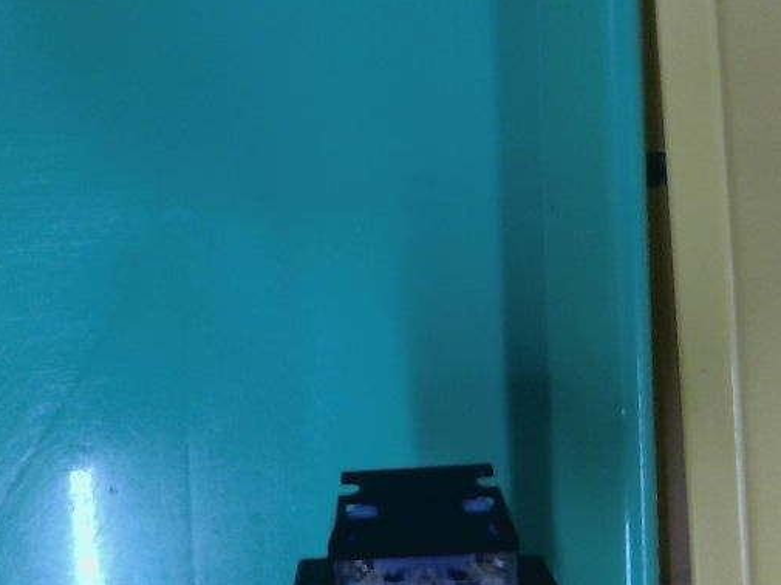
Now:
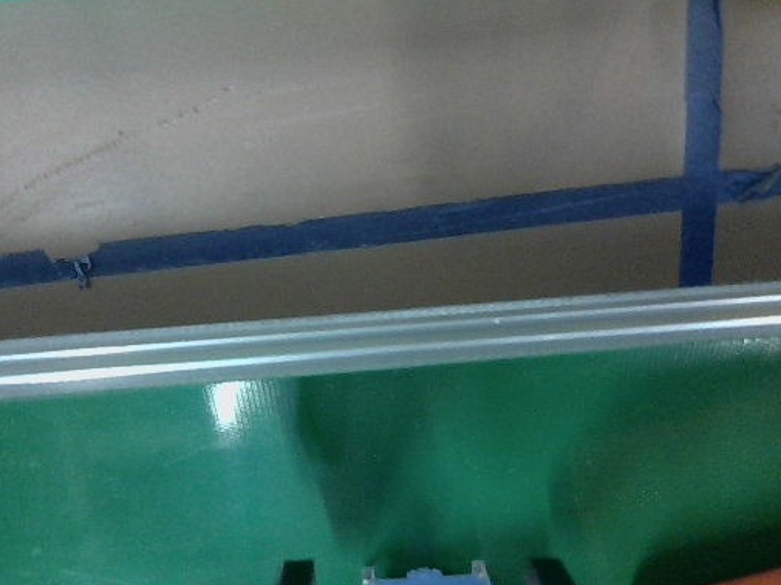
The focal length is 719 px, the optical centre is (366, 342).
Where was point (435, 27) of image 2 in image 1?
out of view
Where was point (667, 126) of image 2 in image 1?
out of view
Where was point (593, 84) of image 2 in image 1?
out of view
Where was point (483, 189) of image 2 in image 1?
out of view
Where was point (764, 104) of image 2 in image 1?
out of view
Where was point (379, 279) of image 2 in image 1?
out of view
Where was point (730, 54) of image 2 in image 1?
out of view
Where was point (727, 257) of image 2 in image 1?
out of view
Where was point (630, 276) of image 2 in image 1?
out of view
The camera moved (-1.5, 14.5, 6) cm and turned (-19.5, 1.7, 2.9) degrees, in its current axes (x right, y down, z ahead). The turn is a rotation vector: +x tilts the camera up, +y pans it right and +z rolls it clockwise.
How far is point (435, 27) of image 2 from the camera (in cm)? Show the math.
Match in image 1: out of view, so can't triangulate
Estimated depth ≈ 18.8 cm
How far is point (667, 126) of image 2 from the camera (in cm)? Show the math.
Match in image 1: out of view, so can't triangulate
Estimated depth ≈ 19.9 cm
